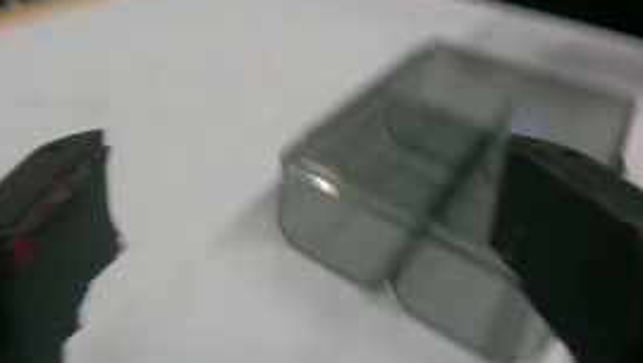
- Assess if the spot at pixel (558, 137) is at a larger distance from the camera than the spot at pixel (359, 34). Write 1 for yes and 0 for no.
- 0
- I'd like the distance from the camera to the spot at pixel (584, 63).
- About 49.4 centimeters
- How far is the spot at pixel (495, 101) from where the picture was taken?
- About 35.4 centimeters
- distance camera the spot at pixel (386, 10)
- About 53.2 centimeters
- is the spot at pixel (299, 220) closer than 10 centimeters to the camera
Write 1 for yes and 0 for no.
- 0
